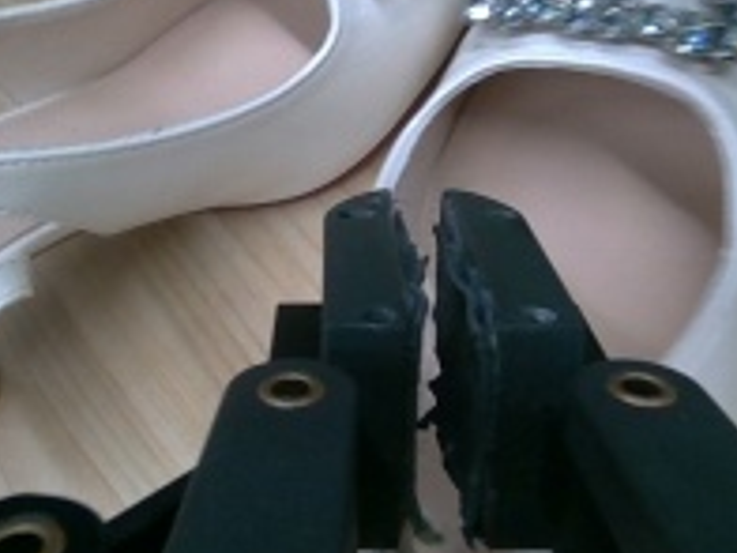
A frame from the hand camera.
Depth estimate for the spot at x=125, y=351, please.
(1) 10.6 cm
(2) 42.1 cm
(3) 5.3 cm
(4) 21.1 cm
4
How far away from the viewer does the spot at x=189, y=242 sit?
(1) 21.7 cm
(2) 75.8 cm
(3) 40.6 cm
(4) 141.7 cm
1
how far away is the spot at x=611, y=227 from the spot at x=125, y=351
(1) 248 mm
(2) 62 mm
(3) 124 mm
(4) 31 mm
3
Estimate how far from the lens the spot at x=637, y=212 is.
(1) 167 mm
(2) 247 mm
1
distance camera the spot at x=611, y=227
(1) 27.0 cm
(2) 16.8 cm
2
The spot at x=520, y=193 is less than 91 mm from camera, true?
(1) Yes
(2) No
2
